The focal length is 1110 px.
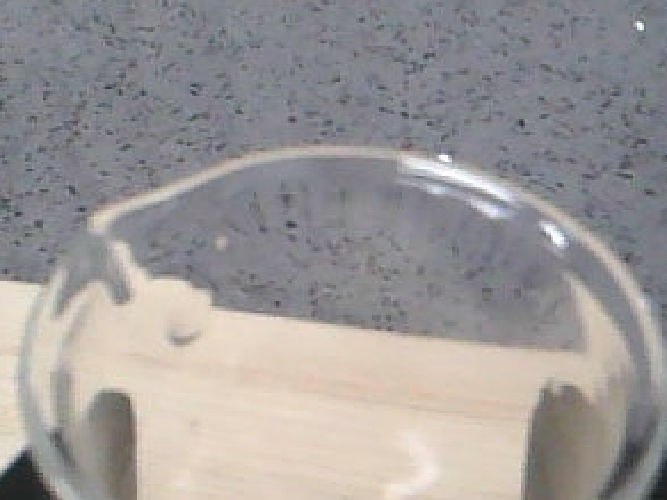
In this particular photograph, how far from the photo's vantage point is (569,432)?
10.7 cm

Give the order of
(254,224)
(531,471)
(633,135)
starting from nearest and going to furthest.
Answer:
(254,224) < (531,471) < (633,135)

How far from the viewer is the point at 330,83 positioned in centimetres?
30.0

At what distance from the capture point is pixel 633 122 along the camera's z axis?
0.28m

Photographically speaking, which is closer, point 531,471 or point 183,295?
point 183,295

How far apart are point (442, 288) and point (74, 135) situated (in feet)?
0.68

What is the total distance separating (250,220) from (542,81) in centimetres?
22.5

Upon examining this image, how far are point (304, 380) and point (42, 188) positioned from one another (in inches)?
7.27

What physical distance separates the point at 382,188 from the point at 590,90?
22.2 centimetres

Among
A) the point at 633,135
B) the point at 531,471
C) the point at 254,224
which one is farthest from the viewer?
the point at 633,135

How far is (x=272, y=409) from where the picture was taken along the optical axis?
0.10m

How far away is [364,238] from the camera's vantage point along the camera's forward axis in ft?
0.29

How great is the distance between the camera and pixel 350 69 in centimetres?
30.4

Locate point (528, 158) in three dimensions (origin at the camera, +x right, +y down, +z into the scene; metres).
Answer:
(0.048, -0.022, 0.271)

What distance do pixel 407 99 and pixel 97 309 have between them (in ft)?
0.71

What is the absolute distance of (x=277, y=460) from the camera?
101 millimetres

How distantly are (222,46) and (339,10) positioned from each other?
1.49 inches

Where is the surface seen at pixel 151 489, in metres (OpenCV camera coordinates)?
(-0.015, 0.020, 0.095)

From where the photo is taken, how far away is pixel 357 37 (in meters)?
0.32

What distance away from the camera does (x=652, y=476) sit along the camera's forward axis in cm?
9.5

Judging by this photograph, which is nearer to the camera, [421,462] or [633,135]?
[421,462]

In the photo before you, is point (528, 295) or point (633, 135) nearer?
point (528, 295)

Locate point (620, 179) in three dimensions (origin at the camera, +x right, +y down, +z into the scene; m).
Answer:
(0.068, -0.017, 0.263)
